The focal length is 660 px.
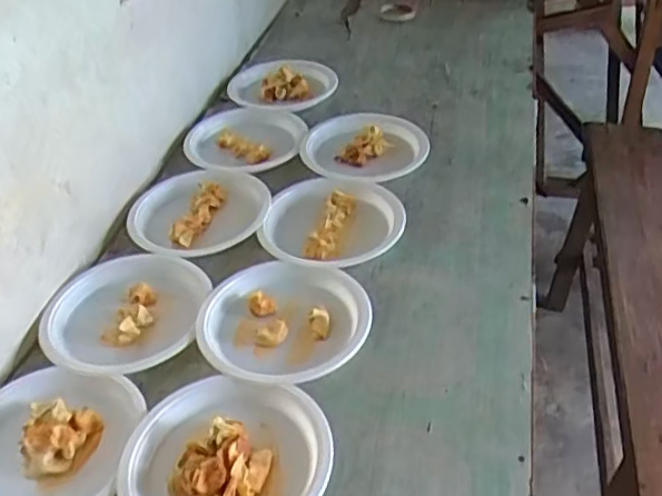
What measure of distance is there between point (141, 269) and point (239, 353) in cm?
21.7

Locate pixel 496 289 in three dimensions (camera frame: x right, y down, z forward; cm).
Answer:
(20.8, 5.2, 82.8)

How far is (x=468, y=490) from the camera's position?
2.069 feet

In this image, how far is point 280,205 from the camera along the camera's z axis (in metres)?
0.987

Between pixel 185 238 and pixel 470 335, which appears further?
pixel 185 238

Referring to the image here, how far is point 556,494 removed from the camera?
1.476 m

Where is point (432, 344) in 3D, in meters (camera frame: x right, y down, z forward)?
(0.119, 0.113, 0.779)

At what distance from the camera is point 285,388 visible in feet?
2.342

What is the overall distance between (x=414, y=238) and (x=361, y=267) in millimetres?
101

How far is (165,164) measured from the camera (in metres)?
1.134

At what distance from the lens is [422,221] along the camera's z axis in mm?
952

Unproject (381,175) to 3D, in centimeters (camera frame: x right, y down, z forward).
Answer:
(7.9, -11.5, 104.3)

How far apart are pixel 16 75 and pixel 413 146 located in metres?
0.618

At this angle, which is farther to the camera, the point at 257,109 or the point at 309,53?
the point at 309,53

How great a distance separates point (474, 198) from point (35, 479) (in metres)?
0.696

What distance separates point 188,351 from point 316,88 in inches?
33.61

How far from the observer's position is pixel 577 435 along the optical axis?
1607 mm

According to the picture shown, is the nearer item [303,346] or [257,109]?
[303,346]

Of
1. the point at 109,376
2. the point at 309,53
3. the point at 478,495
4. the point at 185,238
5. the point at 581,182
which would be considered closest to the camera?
the point at 478,495

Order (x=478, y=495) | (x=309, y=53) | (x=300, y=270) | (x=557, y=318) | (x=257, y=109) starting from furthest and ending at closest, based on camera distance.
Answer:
(x=557, y=318), (x=309, y=53), (x=257, y=109), (x=300, y=270), (x=478, y=495)

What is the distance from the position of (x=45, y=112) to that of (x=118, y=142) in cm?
19.8

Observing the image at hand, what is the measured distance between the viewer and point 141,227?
985mm

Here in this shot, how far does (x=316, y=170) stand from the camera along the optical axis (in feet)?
3.570
